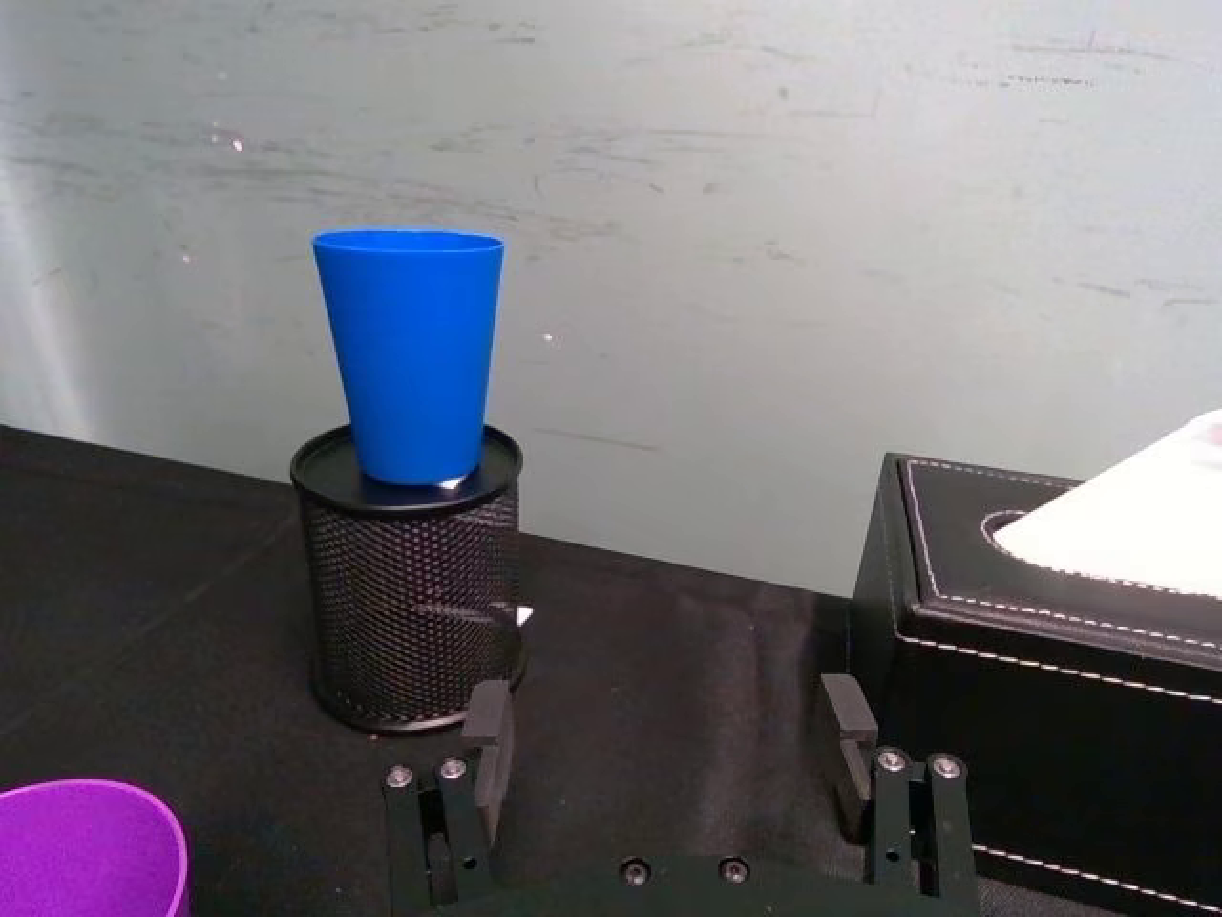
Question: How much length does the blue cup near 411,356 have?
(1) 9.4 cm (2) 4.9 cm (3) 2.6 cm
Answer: (1)

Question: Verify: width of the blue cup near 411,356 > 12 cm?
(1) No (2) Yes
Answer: (1)

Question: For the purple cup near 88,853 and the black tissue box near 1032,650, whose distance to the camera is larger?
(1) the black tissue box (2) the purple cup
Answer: (1)

